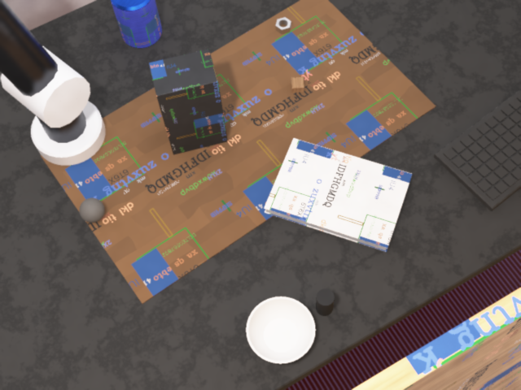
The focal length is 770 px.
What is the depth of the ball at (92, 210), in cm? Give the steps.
Actual span ~ 3.9 cm
Opposite edges: (79, 210), (104, 210)
Span in pixels = 104 - 79 = 25 px
Depth = focal length * actual span / span in pixels = 770 * 3.9 / 25 = 120.1 cm
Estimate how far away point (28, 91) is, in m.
1.134
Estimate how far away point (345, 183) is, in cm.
124.1
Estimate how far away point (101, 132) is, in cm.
129.4
